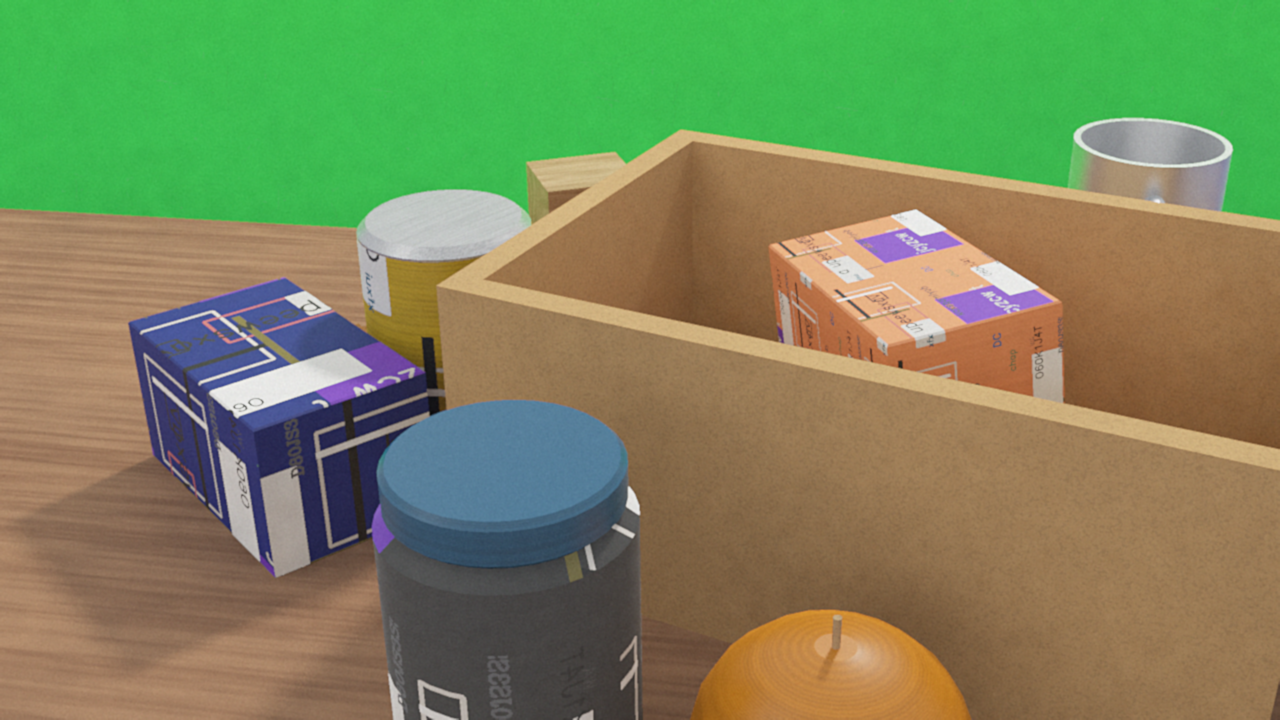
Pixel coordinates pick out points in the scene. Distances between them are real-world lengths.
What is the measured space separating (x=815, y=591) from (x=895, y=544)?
0.128 feet

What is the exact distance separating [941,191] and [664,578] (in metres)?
0.21

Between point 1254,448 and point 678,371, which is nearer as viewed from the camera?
point 1254,448

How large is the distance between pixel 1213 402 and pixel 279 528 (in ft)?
1.26

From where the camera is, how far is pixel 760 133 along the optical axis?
1080 millimetres

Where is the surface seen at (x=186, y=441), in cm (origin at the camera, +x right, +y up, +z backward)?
(-19.1, -3.4, -61.8)

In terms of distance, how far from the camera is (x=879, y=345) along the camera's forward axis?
1.650 feet

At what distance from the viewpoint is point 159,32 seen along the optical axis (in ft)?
3.70

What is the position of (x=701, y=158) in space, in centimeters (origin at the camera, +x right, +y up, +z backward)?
(2.8, 9.3, -67.9)

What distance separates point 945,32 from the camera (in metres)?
1.02

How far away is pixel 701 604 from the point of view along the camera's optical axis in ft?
1.76

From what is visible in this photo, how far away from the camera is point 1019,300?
0.51 meters

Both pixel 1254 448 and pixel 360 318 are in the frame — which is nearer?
pixel 1254 448

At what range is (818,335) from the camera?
0.56m

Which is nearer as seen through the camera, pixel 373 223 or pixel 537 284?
pixel 537 284

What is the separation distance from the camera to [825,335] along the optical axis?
55.6 centimetres

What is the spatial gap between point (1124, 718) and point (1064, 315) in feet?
0.68
